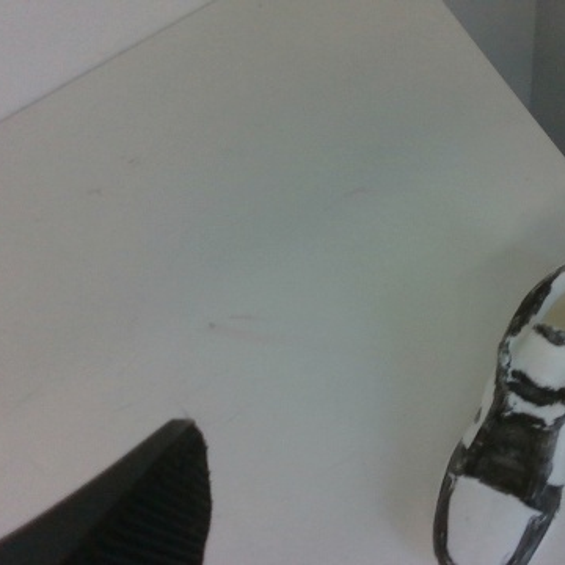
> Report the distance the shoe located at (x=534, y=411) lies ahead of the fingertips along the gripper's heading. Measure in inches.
about 7.2 inches
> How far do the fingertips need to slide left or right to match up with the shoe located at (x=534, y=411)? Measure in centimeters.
6.5 centimeters to the right
